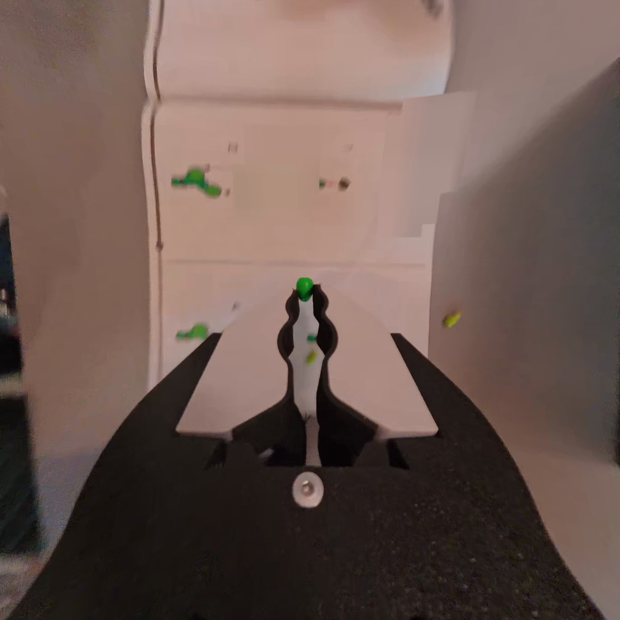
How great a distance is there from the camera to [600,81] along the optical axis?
0.159 m

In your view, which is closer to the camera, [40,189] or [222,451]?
[222,451]

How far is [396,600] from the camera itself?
0.124ft

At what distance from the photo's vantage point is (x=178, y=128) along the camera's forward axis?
15.8 cm

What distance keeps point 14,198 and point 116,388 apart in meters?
0.133

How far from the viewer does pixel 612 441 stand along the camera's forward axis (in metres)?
0.168

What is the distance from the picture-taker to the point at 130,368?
6.50 inches

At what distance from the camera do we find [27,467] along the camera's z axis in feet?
0.676

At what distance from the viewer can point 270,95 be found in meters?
0.157

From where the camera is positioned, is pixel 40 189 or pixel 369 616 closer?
pixel 369 616

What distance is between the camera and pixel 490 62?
15.9 cm

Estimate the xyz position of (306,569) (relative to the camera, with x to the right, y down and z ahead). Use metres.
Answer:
(0.000, 0.040, 0.040)

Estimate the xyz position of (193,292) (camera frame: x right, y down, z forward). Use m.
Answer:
(-0.073, -0.011, 0.163)

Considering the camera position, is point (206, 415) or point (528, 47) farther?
point (528, 47)

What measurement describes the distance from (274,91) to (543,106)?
16.5cm

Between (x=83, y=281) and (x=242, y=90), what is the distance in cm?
15.2

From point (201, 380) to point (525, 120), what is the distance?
0.229m

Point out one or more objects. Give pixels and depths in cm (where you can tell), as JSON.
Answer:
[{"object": "open instruction booklet", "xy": [268, 214]}, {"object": "grey worktop", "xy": [520, 268], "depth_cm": 16.3}]
